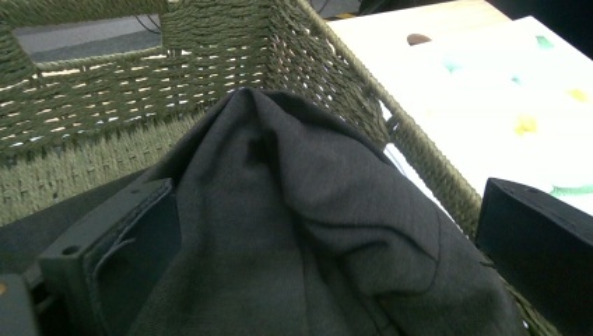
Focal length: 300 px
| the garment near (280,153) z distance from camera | 13.8 cm |
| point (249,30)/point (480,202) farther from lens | Point (249,30) |
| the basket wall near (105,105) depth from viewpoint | 22.9 cm |
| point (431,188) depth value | 15.2 cm |
